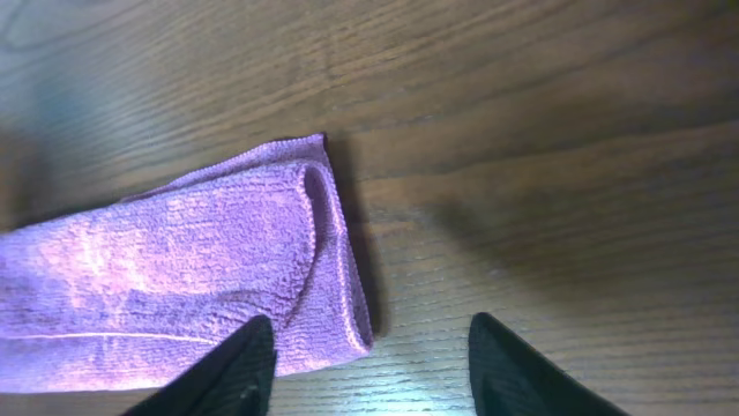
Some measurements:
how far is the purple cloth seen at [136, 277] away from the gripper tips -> 6.6in
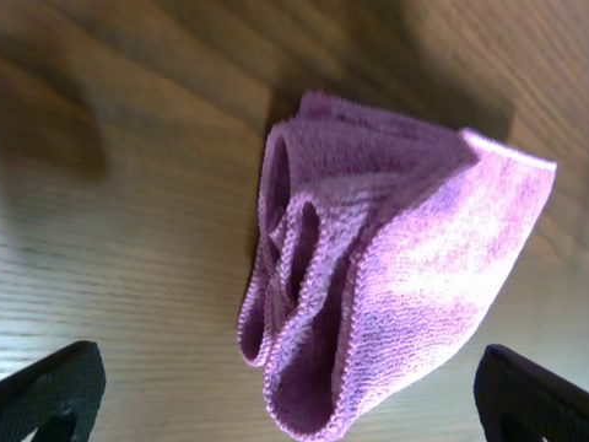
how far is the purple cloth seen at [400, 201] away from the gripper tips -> 2.4in
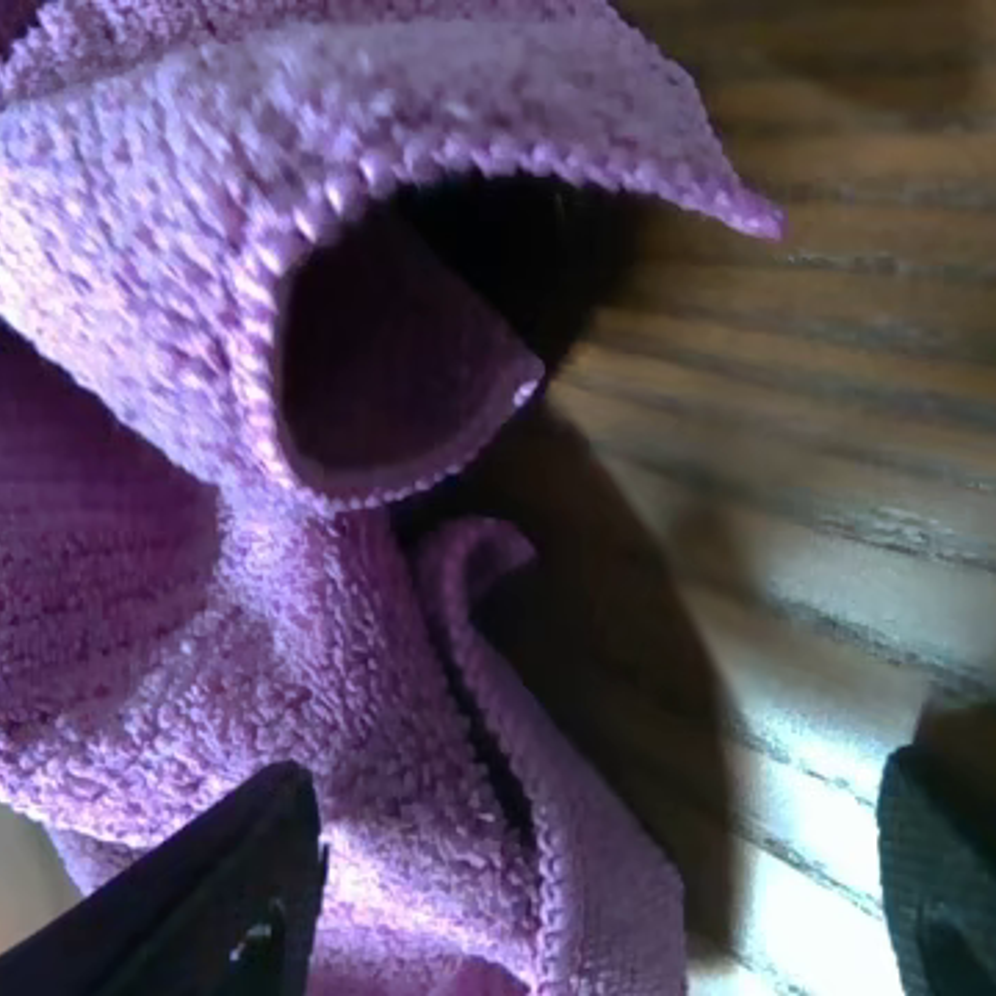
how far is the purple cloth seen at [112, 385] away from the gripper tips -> 2.6in
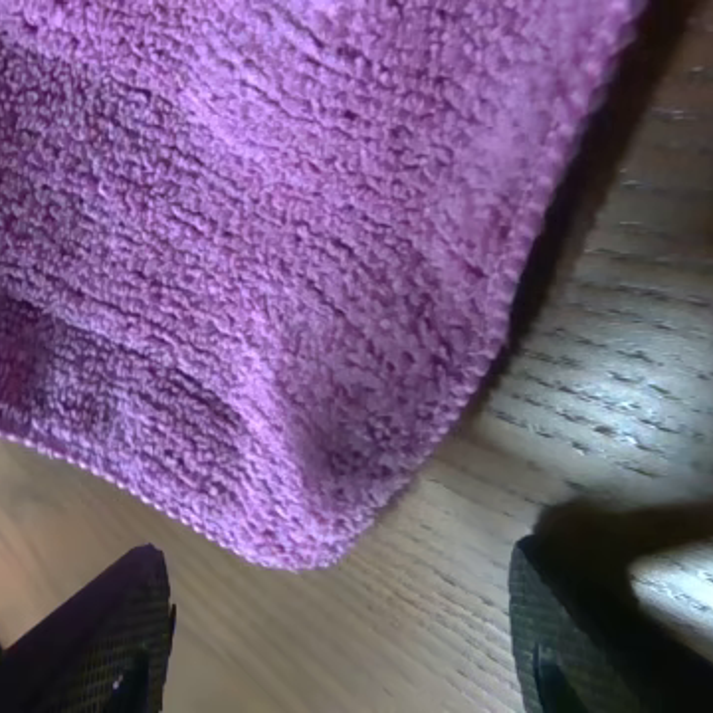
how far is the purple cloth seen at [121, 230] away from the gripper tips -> 3.0in
